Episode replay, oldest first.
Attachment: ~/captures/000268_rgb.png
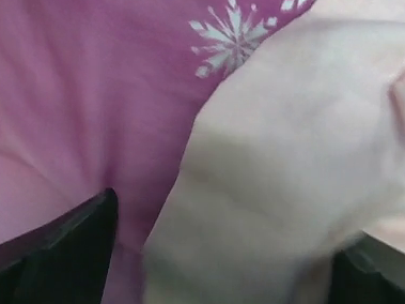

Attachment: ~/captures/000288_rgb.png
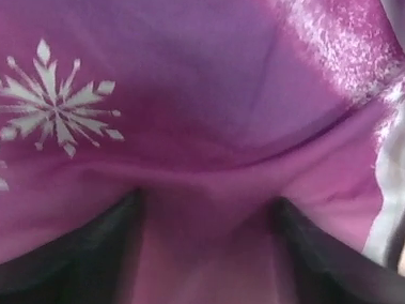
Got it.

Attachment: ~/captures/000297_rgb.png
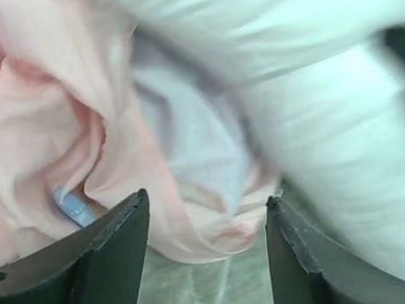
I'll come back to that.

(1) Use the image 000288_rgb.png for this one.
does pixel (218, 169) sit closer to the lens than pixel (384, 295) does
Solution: No.
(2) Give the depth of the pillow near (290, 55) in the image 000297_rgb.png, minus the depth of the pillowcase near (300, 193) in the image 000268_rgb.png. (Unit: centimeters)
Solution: 12.9 cm.
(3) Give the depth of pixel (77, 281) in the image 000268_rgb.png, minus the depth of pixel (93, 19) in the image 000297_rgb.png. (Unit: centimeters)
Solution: -11.1 cm.
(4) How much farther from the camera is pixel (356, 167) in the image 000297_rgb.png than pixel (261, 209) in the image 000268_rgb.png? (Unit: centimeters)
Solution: 15.9 cm.
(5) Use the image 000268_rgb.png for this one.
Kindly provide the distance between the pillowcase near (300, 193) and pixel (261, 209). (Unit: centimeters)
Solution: Around 1.2 cm.
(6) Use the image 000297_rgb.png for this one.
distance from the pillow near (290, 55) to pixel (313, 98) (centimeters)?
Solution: Around 3.3 cm.
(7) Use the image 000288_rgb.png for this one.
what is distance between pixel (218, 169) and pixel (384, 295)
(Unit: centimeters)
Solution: Around 7.8 cm.
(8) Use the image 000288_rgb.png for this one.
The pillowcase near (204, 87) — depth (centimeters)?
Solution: Around 13.7 cm.
